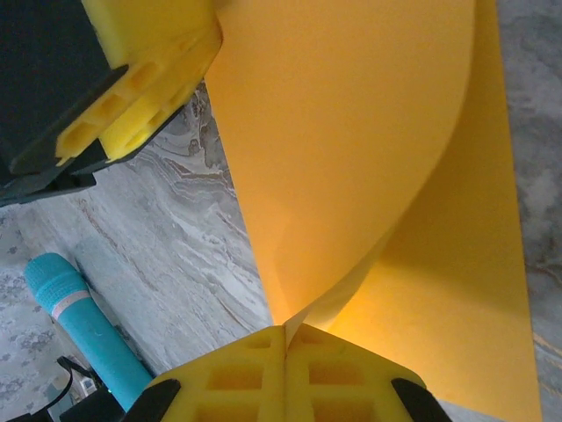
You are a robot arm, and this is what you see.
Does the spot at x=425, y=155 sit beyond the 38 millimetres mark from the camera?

Yes.

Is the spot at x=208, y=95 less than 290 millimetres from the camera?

Yes.

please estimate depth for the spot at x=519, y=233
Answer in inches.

3.2 inches.

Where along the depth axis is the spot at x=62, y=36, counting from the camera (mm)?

79 millimetres.

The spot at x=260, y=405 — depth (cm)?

5.6 centimetres.

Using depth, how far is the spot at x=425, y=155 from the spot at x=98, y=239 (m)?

0.282 metres.

